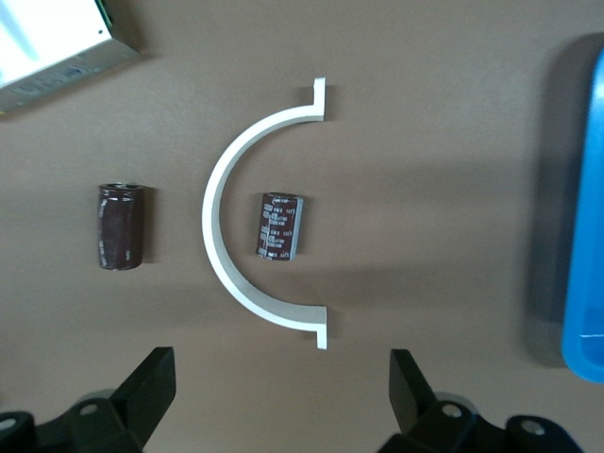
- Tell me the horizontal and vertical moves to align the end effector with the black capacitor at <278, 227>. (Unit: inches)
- left 0.3in, up 2.2in
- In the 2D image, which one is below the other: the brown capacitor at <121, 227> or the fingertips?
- the fingertips
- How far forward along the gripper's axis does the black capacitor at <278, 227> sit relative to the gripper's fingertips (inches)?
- 4.0in
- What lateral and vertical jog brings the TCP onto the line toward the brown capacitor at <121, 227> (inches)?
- left 4.9in, up 2.2in
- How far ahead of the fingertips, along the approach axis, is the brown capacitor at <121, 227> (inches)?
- 4.2in
